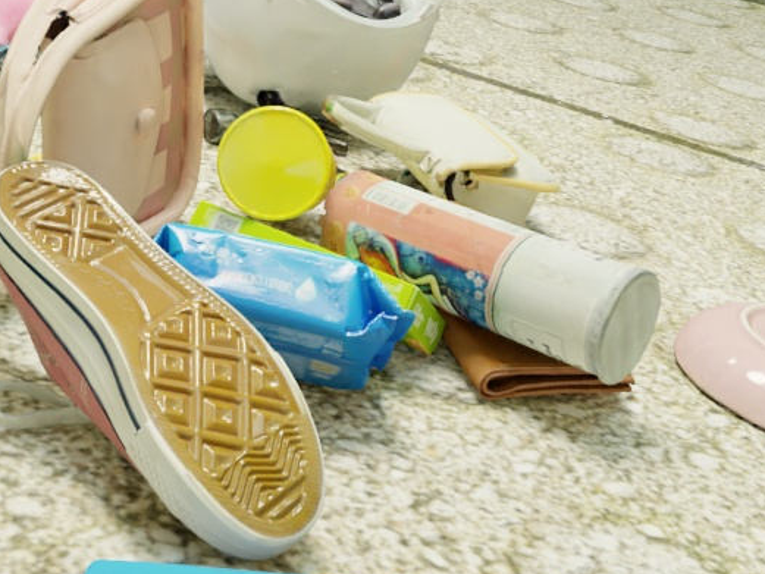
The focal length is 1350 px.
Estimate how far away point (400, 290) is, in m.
0.838
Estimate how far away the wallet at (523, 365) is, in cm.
87.6
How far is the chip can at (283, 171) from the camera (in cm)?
93.5
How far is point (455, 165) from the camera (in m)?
1.077
